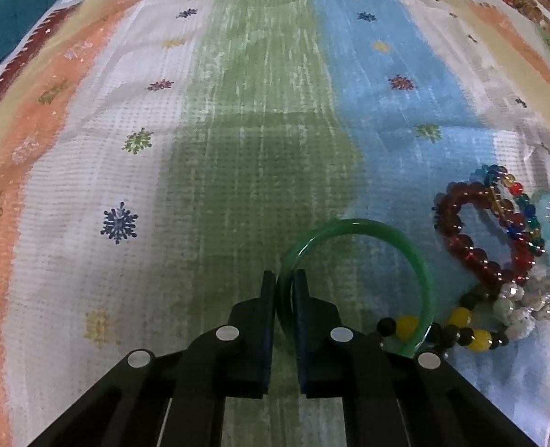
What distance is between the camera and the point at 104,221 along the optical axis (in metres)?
0.14

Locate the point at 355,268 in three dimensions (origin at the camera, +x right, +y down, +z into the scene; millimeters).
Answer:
(39, 22, 133)

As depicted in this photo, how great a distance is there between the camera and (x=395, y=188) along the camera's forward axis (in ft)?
0.49

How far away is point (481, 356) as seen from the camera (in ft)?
0.36

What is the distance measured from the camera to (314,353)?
0.07 meters

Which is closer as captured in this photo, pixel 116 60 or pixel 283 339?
pixel 283 339

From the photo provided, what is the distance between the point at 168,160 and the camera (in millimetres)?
158

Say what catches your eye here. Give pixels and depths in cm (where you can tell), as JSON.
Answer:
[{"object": "green bangle", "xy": [412, 258]}, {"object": "striped cloth", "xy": [260, 129], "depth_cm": 16.7}]

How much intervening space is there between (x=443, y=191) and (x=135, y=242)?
17.6 cm

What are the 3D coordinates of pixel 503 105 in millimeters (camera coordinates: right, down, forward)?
(210, -107, 180)

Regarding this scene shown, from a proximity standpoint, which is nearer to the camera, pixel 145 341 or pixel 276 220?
pixel 145 341

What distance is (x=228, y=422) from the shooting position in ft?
0.33

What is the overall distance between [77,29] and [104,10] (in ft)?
0.16

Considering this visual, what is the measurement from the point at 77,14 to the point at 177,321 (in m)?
0.51

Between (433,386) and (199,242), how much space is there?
11.8 cm

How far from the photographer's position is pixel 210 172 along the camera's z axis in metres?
0.15

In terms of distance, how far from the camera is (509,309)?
106 mm

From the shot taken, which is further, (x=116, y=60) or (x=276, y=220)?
(x=116, y=60)
